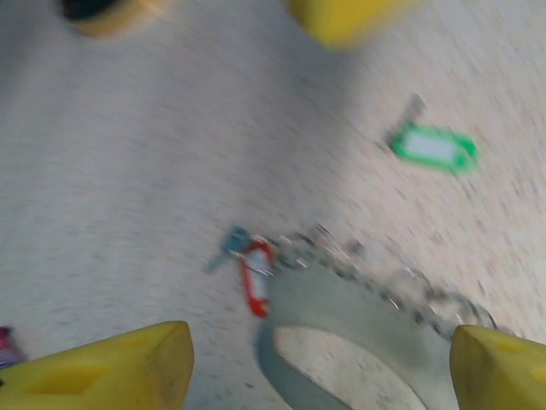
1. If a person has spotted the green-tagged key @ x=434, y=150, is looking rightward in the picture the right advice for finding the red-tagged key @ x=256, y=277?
no
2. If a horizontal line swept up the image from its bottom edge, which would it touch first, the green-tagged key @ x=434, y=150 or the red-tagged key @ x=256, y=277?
the red-tagged key
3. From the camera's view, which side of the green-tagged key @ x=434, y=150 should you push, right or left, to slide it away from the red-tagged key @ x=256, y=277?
left
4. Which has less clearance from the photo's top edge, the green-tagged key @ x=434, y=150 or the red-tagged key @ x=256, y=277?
the green-tagged key
